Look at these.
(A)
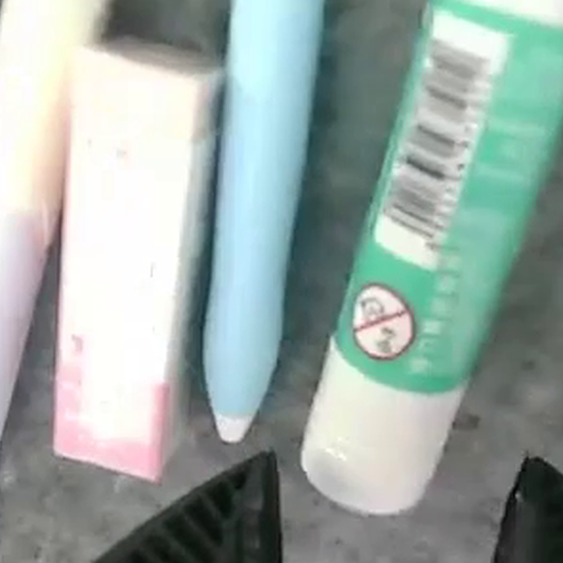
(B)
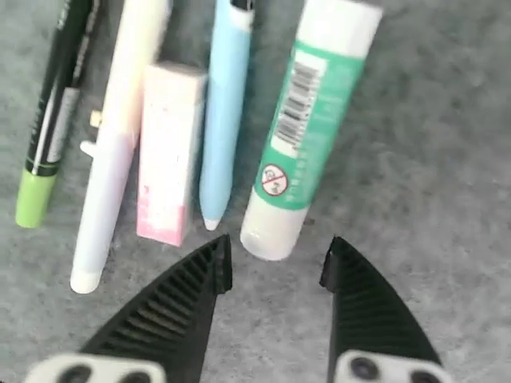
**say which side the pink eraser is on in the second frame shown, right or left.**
Left

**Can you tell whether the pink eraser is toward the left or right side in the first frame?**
Left

